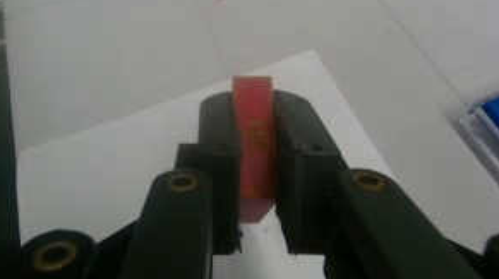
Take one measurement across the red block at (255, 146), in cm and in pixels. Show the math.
Actual size ≈ 4.1 cm
Edges: (252, 77), (259, 220)
Size in the image = √((259 - 252)² + (220 - 77)²) = 143 px
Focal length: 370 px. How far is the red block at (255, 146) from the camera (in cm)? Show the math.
Depth = focal length × actual size / size in the image = 370 × 4.1 / 143 = 10.6 cm
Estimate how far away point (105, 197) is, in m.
0.16
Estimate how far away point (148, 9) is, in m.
0.21
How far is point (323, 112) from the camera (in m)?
0.17
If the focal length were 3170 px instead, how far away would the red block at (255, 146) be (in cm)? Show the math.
Depth = focal length × actual size / size in the image = 3170 × 4.1 / 143 = 90.9 cm
